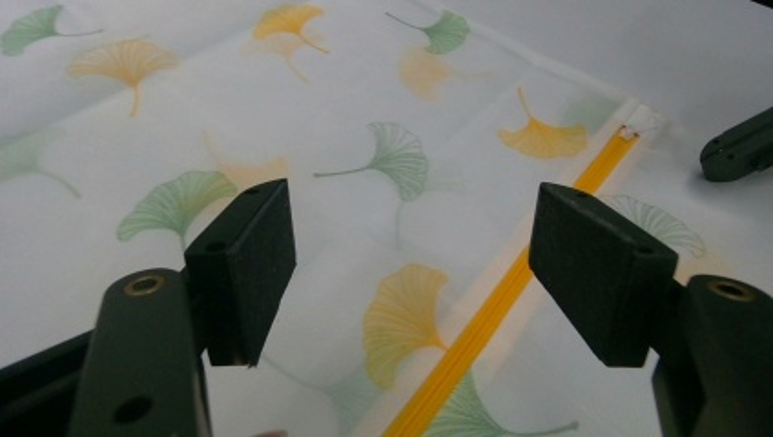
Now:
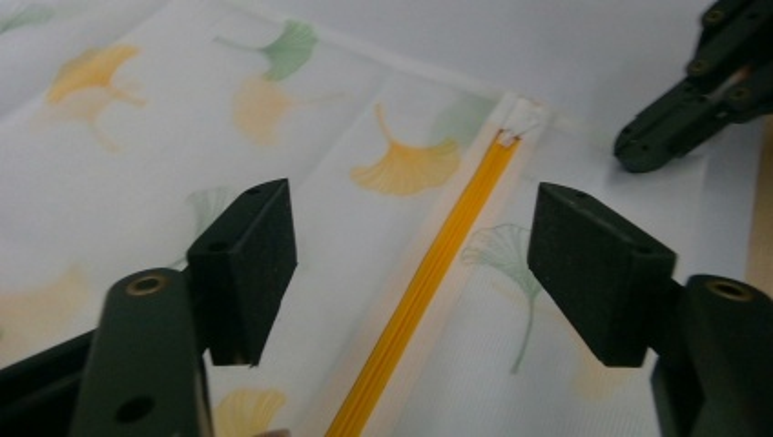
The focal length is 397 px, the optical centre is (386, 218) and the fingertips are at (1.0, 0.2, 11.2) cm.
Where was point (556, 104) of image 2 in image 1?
[669, 115]
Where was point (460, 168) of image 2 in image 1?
[587, 148]
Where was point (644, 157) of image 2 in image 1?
[727, 166]
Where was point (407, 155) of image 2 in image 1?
[543, 130]
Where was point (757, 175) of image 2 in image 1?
out of view
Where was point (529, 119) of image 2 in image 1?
[648, 122]
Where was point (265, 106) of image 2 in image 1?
[426, 71]
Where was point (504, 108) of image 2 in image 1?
[627, 109]
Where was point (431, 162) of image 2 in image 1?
[562, 139]
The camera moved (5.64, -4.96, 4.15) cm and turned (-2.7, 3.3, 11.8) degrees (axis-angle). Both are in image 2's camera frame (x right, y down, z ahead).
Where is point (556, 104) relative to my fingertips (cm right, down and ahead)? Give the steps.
Same point in image 1: (669, 115)
Lens distortion: small
Without the rotation = (669, 115) rotated by (2.7, -3.3, -11.8) degrees = (612, 46)
Parallax in y = 46 - 104 = -58 px
Pixels from centre = 46 - 218 = -172 px
Depth = (focal length × move down - pixels from centre × move ahead) / parallax = (397 × (-4.96) - (-172) × 4.15) / (-58) = (-1969.12 - (-713.8)) / (-58) = -1255.32 / (-58) = 21.6 cm
Right of the camera = (x - centre x) × depth / focal length = (556 - 386) × 21.6 / 397 = 9.2 cm
Down from the camera = (y - centre y) × depth / focal length = (104 - 218) × 21.6 / 397 = -6.2 cm
Offset = (right, down, depth) - fingertips = (9.2, -6.2, 21.6) - (1.0, 0.2, 11.2) = (8.2, -6.4, 10.4) cm
Between the fingers? no
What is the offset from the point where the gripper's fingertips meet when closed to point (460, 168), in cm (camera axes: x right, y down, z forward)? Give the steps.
Same point in image 1: (587, 148)
Lens distortion: small
Without the rotation = (587, 148) rotated by (2.7, -3.3, -11.8) degrees = (541, 94)
Parallax in x = 541 - 460 = 81 px
Pixels from centre = 541 - 386 = 155 px
Depth = (focal length × move right - pixels from centre × move ahead) / parallax = (397 × 5.64 - 155 × 4.15) / 81 = (2239.08 - 643.25) / 81 = 1595.83 / 81 = 19.7 cm
Right of the camera = (x - centre x) × depth / focal length = (460 - 386) × 19.7 / 397 = 3.7 cm
Down from the camera = (y - centre y) × depth / focal length = (168 - 218) × 19.7 / 397 = -2.5 cm
Offset = (right, down, depth) - fingertips = (3.7, -2.5, 19.7) - (1.0, 0.2, 11.2) = (2.7, -2.7, 8.5) cm
Between the fingers? no
